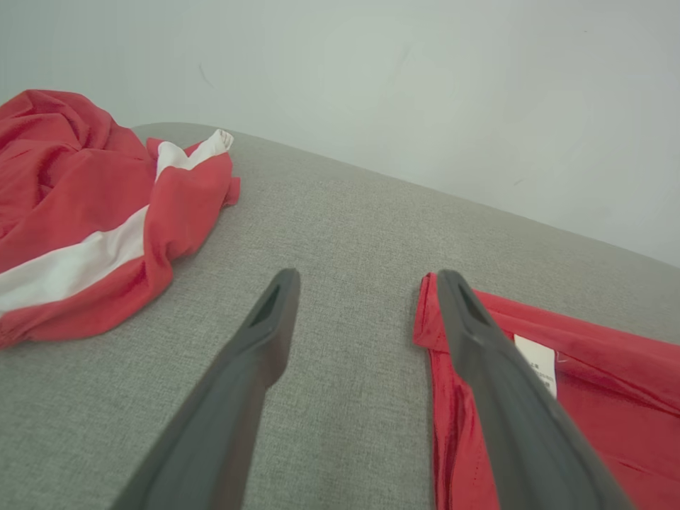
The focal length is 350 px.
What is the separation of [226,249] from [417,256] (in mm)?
155

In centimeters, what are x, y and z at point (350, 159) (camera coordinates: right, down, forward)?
(2.2, -17.7, 64.2)

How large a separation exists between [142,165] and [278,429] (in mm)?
226

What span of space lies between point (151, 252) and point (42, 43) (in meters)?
0.697

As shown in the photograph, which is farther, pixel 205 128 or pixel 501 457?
pixel 205 128

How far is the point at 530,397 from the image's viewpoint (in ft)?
0.207

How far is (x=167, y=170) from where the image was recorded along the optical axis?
240mm

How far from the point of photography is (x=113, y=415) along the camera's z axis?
160 mm

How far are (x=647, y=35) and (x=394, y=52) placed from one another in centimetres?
38.1

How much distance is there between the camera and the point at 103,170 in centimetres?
23.7

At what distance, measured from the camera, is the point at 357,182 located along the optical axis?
0.406m

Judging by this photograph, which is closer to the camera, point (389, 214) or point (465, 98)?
point (389, 214)

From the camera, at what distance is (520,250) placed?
34.6 centimetres

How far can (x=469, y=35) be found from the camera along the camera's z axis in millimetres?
519

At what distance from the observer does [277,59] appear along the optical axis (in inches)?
22.64

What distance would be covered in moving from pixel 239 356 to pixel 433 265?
236 millimetres

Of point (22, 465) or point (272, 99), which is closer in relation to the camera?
point (22, 465)

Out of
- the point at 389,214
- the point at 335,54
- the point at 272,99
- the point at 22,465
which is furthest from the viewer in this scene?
the point at 272,99

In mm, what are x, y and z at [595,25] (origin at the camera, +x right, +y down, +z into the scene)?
(380, -344, 484)

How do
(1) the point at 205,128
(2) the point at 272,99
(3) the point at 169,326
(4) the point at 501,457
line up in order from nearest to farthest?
(4) the point at 501,457 < (3) the point at 169,326 < (1) the point at 205,128 < (2) the point at 272,99

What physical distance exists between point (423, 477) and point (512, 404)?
0.418 ft

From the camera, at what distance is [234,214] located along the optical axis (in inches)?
11.50

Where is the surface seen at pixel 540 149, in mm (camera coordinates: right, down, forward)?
(351, -187, 584)
